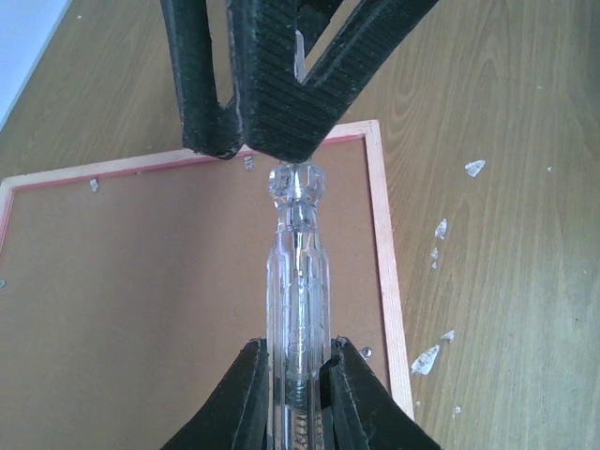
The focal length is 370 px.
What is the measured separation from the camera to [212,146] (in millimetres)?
98

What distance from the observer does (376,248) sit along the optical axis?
322 millimetres

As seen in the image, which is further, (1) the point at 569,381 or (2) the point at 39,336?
(2) the point at 39,336

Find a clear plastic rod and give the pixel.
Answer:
[297,282]

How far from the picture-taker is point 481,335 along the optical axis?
28.8 centimetres

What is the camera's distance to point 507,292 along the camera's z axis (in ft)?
0.963

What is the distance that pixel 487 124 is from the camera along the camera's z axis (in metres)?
0.341

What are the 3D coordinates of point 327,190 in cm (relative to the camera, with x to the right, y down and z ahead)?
(2.8, -3.6, 35.0)

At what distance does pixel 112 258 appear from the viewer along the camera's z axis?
0.371 meters

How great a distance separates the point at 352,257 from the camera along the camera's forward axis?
324 mm

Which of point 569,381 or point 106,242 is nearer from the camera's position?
point 569,381

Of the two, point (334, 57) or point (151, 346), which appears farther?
point (151, 346)

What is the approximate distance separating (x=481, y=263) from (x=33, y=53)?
2.061 feet

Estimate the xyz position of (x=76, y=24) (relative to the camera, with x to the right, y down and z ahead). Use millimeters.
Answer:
(-316, -290, 516)

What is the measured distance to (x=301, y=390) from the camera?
7.4 centimetres

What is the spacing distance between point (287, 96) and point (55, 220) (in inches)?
16.82

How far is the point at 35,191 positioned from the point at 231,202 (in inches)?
9.92

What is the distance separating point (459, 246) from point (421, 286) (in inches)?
1.89
